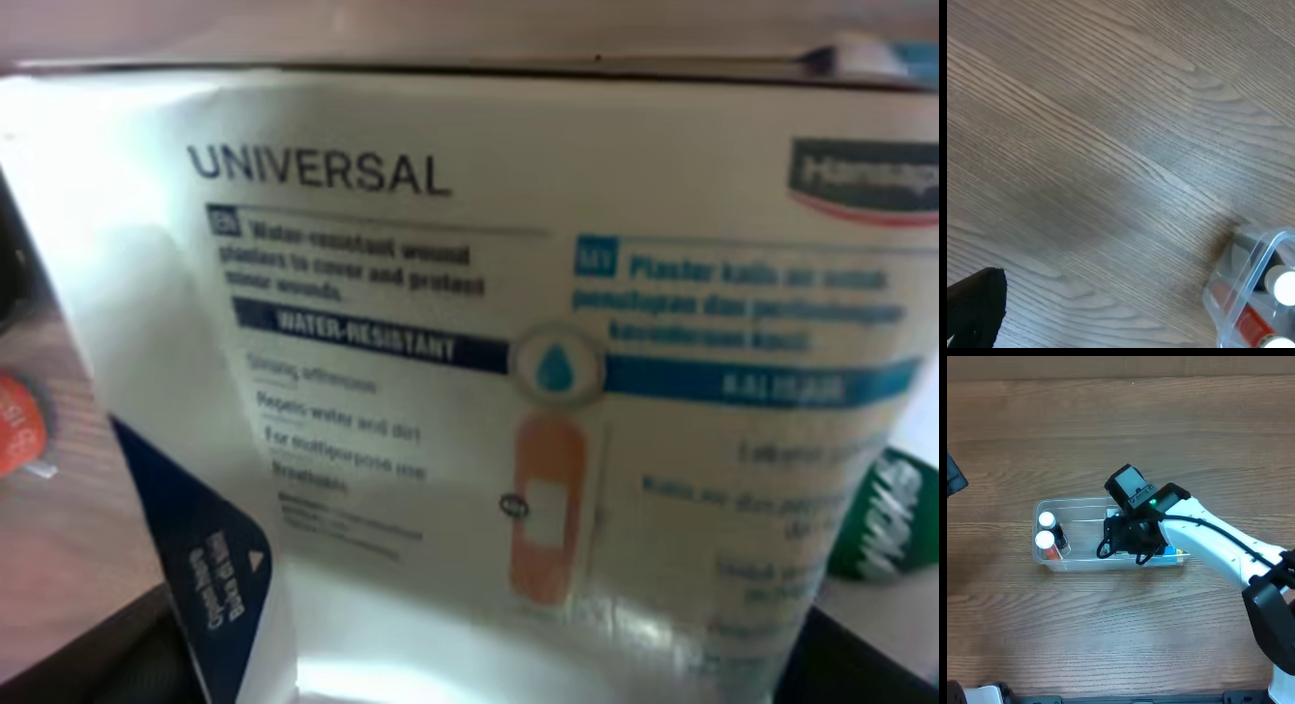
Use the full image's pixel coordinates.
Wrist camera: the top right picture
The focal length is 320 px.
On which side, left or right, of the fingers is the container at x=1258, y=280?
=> right
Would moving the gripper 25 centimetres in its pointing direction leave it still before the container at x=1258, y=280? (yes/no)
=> no
